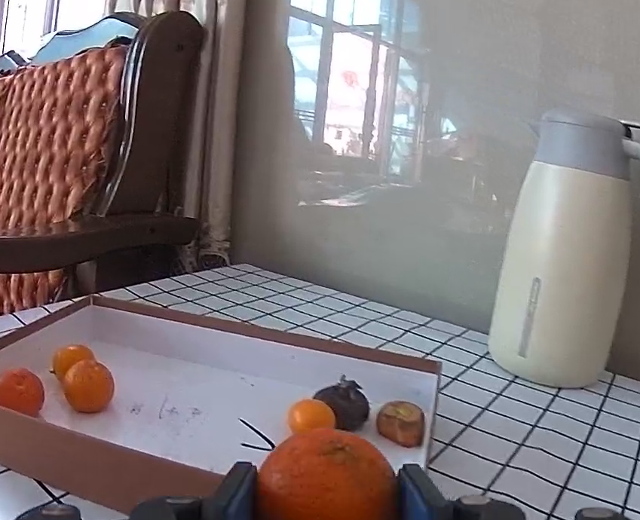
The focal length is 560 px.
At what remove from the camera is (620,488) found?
1.164 ft

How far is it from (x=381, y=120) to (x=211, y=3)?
14.48 inches

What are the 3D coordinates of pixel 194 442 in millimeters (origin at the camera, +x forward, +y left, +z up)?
(377, 89, -127)

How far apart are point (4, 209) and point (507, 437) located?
98.0 centimetres

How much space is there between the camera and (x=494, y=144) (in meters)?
0.693

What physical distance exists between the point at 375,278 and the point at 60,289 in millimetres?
483

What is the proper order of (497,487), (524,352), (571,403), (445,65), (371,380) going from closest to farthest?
(497,487) → (371,380) → (571,403) → (524,352) → (445,65)

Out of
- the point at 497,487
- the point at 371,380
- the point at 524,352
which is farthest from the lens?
the point at 524,352

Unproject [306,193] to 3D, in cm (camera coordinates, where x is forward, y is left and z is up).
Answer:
(88.0, 2.1, 10.5)

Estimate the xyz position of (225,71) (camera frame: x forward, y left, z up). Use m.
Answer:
(0.888, 0.154, 0.315)

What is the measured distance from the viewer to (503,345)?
56.5 cm

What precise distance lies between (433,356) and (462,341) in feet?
0.228

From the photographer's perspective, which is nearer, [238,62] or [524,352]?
[524,352]

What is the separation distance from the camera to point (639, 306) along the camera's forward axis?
0.596 meters

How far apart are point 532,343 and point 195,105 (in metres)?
0.657

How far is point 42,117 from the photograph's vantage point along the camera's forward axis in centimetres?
95.6

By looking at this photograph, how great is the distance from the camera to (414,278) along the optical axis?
2.556 feet

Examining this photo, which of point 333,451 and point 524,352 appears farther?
point 524,352

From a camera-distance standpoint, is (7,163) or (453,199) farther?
(7,163)

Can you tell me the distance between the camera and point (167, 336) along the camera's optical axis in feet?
1.660

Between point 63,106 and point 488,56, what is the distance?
0.710 m

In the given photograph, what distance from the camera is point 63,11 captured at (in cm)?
148.9

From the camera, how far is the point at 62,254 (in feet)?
2.297
